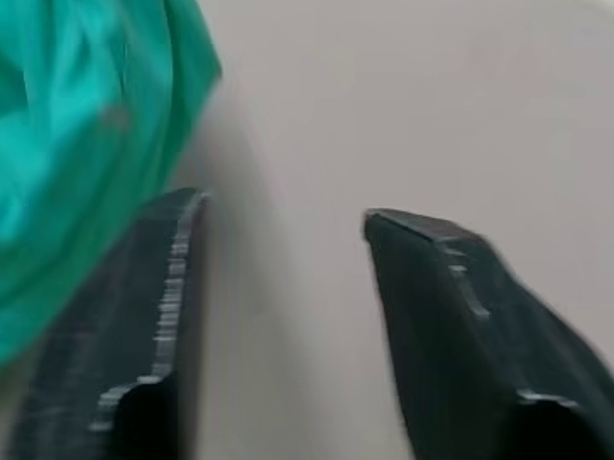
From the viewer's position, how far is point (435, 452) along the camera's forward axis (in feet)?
0.242

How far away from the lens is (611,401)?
0.216ft

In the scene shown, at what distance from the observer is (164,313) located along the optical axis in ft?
0.208

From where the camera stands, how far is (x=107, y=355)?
0.196 ft

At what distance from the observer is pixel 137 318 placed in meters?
0.063

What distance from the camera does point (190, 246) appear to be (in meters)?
0.073

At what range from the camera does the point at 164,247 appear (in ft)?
0.234

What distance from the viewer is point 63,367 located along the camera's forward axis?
0.194ft

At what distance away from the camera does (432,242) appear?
78 millimetres
